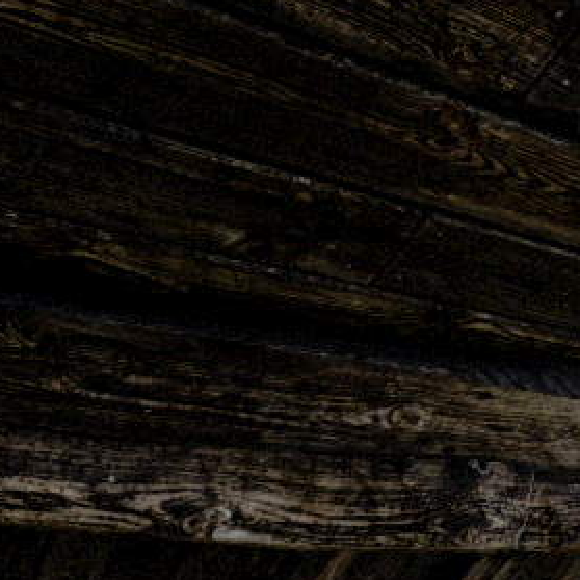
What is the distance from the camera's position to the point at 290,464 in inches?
85.4

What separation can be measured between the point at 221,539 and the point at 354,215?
3.81 ft

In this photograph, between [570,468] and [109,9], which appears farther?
[570,468]

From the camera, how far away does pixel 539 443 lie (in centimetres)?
249

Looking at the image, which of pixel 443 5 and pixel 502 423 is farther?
pixel 502 423

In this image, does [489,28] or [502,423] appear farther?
[502,423]

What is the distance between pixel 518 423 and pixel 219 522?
105 cm

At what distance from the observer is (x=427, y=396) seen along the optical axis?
2186 mm

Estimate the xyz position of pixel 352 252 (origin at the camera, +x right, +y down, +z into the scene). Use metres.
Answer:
(0.16, -0.11, 1.77)

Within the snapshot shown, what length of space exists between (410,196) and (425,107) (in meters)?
0.26

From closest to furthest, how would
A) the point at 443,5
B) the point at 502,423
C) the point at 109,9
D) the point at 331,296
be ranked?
1. the point at 109,9
2. the point at 443,5
3. the point at 331,296
4. the point at 502,423

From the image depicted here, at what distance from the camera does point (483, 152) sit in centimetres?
160

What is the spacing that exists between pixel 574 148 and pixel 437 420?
3.29 ft

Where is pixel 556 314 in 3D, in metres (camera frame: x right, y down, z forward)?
(0.82, 0.06, 2.19)

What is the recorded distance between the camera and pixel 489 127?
155 cm

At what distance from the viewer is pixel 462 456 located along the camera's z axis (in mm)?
2421

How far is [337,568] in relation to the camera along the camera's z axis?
2.70 metres

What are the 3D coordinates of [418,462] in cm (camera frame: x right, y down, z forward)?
(42, 56, 236)

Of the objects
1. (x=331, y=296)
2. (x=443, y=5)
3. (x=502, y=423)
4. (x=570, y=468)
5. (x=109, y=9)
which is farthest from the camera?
(x=570, y=468)

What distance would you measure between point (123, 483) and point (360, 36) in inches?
54.9

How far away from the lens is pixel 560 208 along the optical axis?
1815 mm

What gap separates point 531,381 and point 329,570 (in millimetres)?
1075

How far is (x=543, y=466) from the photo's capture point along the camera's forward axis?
102 inches
